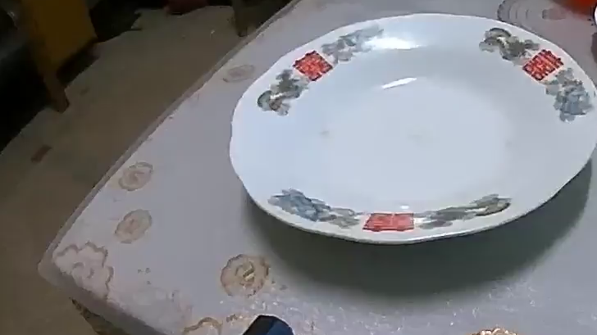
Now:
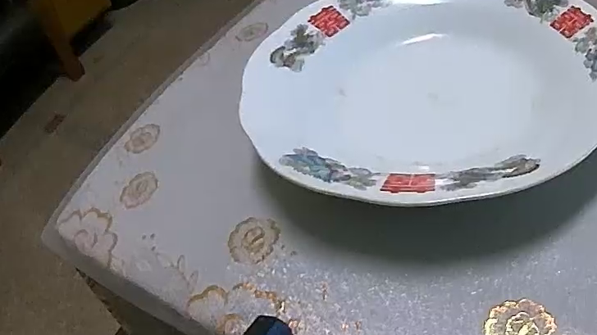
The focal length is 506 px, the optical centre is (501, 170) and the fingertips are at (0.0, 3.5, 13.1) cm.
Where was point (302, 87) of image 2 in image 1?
[288, 130]
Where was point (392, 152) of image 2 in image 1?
[375, 192]
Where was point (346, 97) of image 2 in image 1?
[330, 138]
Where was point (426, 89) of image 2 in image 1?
[405, 131]
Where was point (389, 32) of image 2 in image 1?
[369, 76]
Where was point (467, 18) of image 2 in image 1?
[444, 62]
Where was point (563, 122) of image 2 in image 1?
[534, 162]
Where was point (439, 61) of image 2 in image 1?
[417, 103]
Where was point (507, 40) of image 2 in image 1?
[481, 83]
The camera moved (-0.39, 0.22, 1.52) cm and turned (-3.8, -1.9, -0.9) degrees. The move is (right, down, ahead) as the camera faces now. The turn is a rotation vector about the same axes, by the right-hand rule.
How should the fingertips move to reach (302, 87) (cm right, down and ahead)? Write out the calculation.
In image 1: (288, 130)
Lens distortion: too large to triangulate
Depth by eye ≈ 25.5 cm
Right of the camera ≈ -10.8 cm
Down from the camera ≈ -4.5 cm
From the fingertips = (right, down, depth) - fingertips = (-10.8, -4.5, 25.5) - (0.0, 3.5, 13.1) = (-10.8, -8.0, 12.4) cm
Between the fingers? no
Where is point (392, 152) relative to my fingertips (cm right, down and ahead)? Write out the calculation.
In image 1: (375, 192)
Lens distortion: small
Without the rotation = (375, 192) rotated by (3.8, 1.9, 0.9) degrees = (393, 157)
Shift in y = 157 - 152 = 5 px, too small to triangulate
Depth by eye ≈ 24.6 cm
Right of the camera = (x - centre x) × depth / focal length = (392 - 501) × 24.6 / 506 = -5.3 cm
Down from the camera = (y - centre y) × depth / focal length = (152 - 170) × 24.6 / 506 = -0.9 cm
From the fingertips = (right, down, depth) - fingertips = (-5.3, -0.9, 24.6) - (0.0, 3.5, 13.1) = (-5.3, -4.4, 11.5) cm
Between the fingers? no
